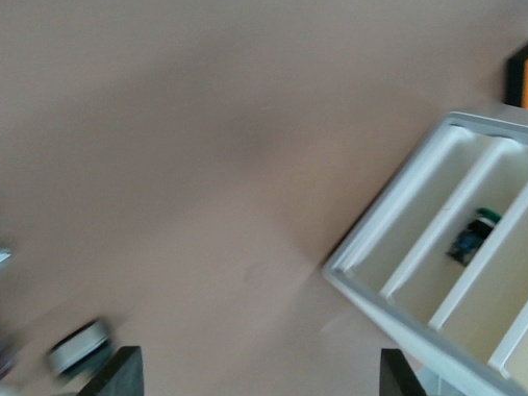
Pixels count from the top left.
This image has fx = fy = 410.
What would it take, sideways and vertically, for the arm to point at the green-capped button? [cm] Go 25.4 cm to the right and 0.4 cm up.
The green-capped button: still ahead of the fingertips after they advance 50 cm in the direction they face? Nope
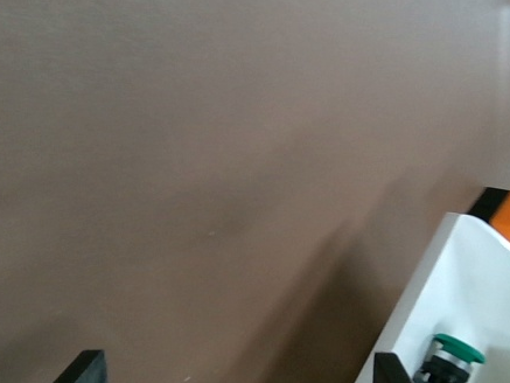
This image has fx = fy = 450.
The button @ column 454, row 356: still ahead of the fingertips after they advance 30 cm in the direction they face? Nope
